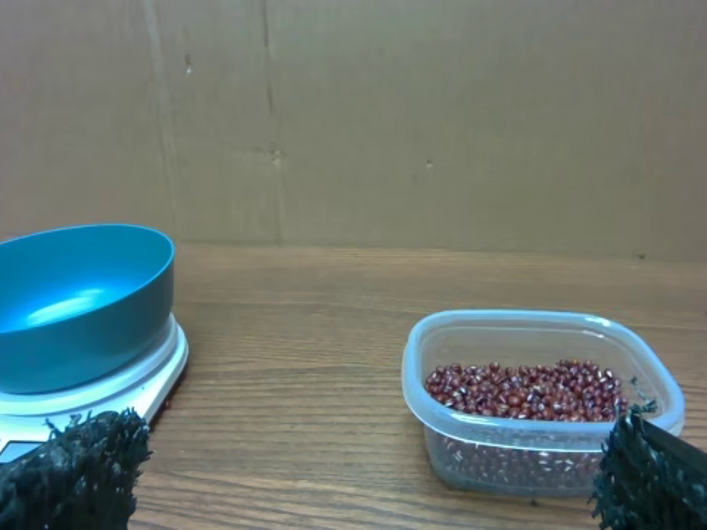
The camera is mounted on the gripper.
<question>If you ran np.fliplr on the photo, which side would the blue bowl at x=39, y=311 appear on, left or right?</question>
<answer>right</answer>
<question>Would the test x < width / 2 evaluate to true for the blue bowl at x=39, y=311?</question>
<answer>yes</answer>
